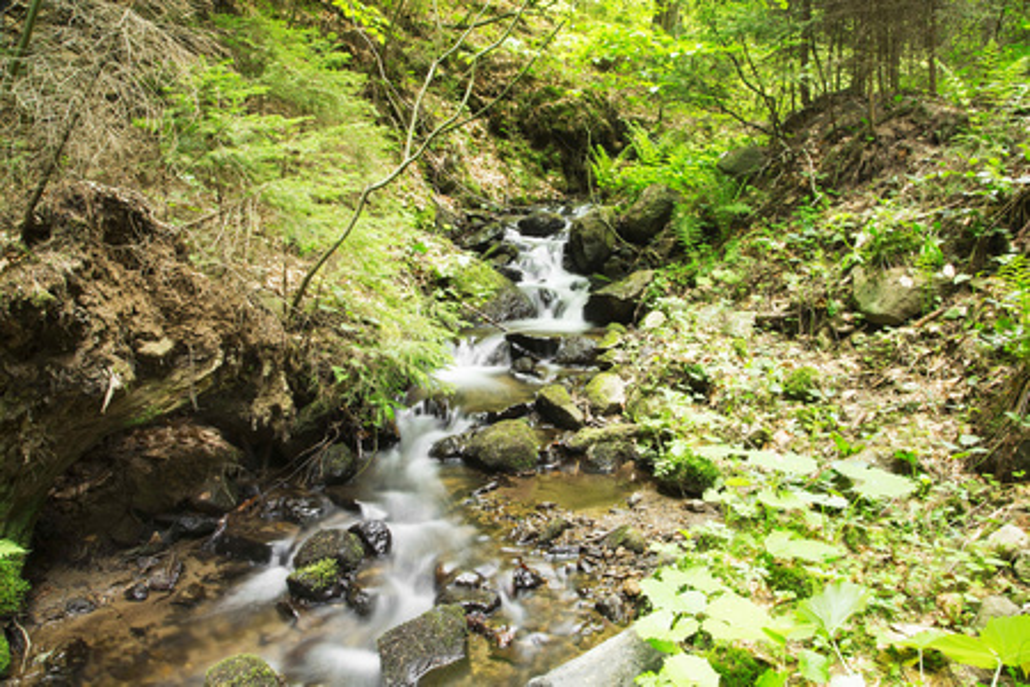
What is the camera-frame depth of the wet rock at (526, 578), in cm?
422.7
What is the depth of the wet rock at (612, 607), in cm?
383.6
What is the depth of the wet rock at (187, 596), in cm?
401.6
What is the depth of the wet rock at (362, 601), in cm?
414.1
